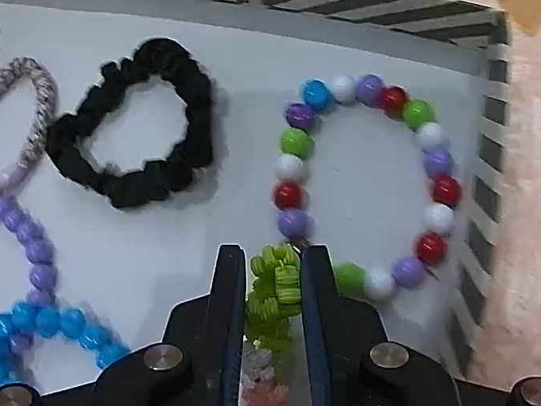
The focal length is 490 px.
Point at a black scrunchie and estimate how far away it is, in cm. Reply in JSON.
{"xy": [167, 59], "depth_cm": 16.9}
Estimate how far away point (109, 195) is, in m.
0.16
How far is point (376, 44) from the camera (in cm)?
16.0
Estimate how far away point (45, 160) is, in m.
0.18
